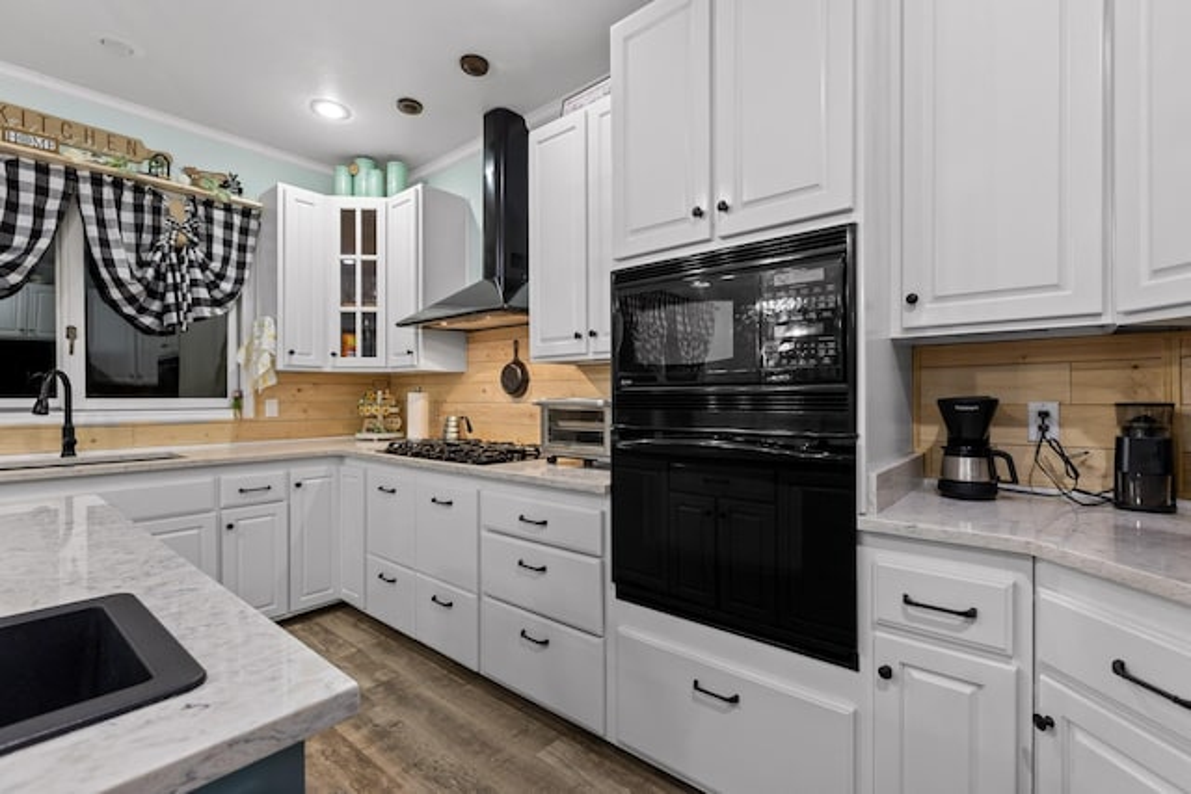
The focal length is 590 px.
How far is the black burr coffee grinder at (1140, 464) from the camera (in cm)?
141.6
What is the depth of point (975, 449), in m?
1.595
